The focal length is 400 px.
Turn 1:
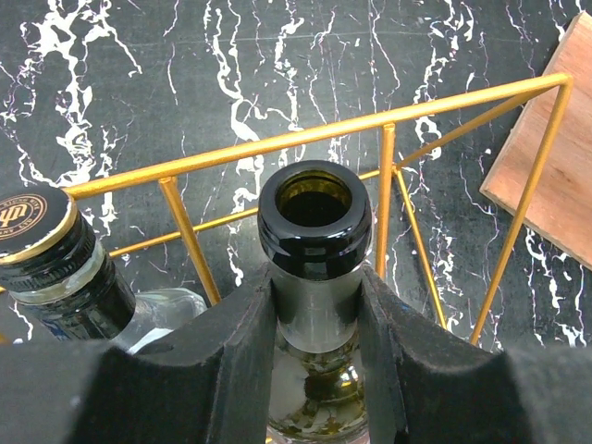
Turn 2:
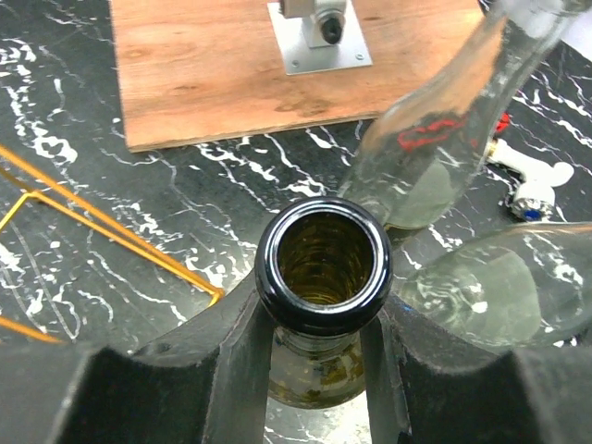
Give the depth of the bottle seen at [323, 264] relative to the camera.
12.0 cm

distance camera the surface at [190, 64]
43.2 cm

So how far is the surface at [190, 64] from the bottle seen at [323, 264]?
38.0 cm

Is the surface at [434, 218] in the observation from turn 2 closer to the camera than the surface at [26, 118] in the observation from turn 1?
yes

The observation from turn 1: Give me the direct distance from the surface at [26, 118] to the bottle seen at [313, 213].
31.7 cm

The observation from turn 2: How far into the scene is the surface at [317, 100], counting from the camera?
43.0 cm

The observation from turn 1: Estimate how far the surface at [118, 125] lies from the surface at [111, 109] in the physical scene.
1.4 cm

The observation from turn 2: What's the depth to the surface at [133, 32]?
43.9 cm

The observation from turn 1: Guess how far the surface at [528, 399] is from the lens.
3.4 cm

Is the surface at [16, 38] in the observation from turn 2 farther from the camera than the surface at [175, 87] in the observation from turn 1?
yes

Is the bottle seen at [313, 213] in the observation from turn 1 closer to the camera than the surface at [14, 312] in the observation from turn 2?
yes

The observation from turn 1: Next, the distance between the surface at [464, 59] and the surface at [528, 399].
41.5 cm

